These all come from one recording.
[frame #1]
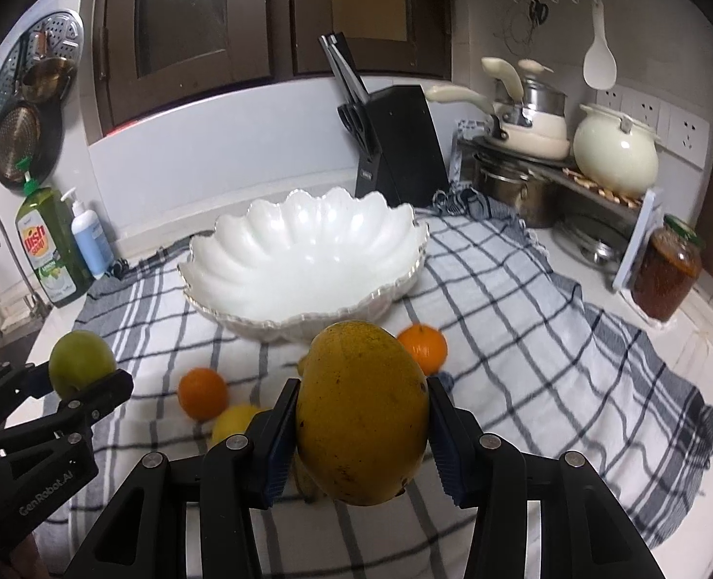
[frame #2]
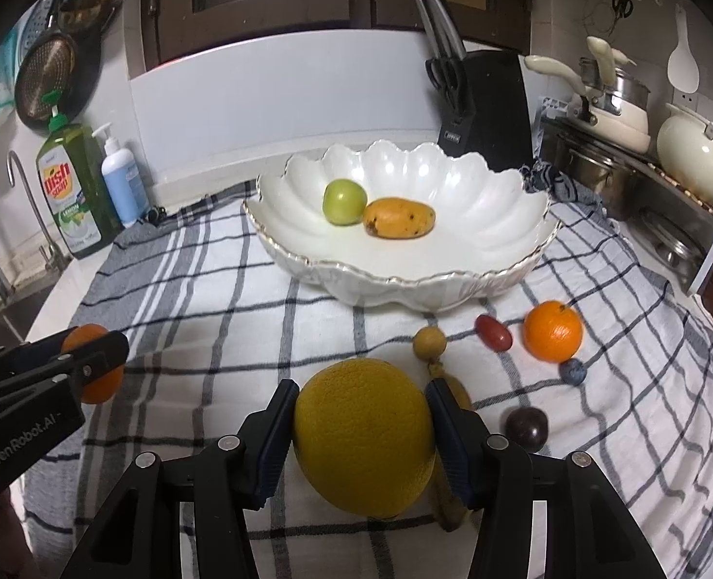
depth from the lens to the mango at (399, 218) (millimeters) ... 271
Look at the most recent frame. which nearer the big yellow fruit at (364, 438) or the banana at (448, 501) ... big yellow fruit
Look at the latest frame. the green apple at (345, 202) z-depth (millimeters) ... 291
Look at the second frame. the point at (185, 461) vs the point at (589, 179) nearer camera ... point at (185, 461)
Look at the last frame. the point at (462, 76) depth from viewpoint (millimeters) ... 316
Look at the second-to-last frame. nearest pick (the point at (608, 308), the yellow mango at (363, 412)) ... yellow mango at (363, 412)
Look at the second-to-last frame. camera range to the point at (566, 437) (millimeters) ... 184
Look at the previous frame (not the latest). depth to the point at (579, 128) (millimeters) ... 336
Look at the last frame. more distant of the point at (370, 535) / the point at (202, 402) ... point at (202, 402)
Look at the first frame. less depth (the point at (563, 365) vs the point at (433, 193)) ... point at (563, 365)
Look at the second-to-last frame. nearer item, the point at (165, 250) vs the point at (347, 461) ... point at (347, 461)
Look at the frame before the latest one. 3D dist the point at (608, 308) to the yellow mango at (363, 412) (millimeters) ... 415
